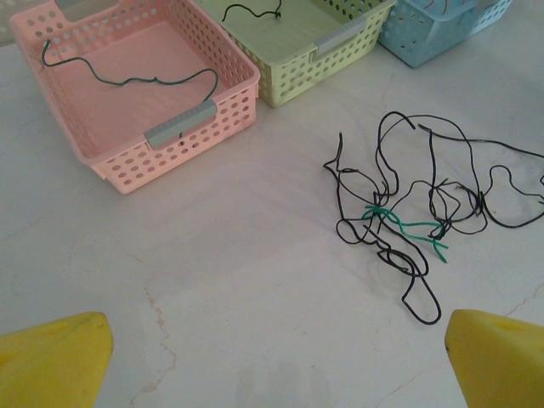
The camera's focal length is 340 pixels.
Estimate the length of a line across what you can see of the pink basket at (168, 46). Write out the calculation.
Real size ≈ 21.4 cm
Edge pixels: (53, 114), (215, 23)
Apparent size = √((215 − 53)² + (114 − 23)²) = 186 px
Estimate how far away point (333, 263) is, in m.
0.353
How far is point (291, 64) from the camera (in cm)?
39.1
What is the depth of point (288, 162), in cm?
41.2
